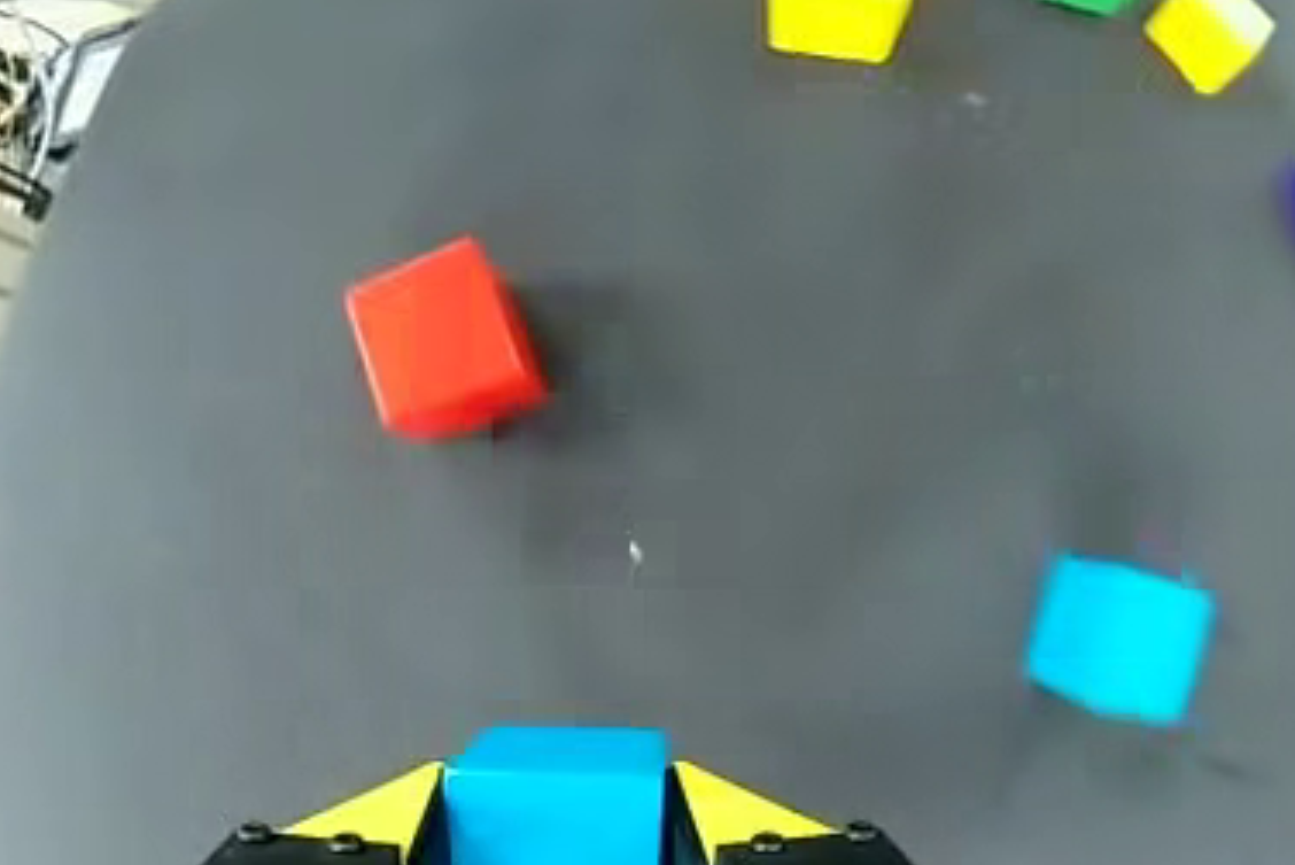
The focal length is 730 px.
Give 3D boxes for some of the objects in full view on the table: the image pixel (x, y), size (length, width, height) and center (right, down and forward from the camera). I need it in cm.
1. red cube: [446, 349]; [3.4, 3.2, 3.0]; [-3.9, -1.7, 14.9] cm

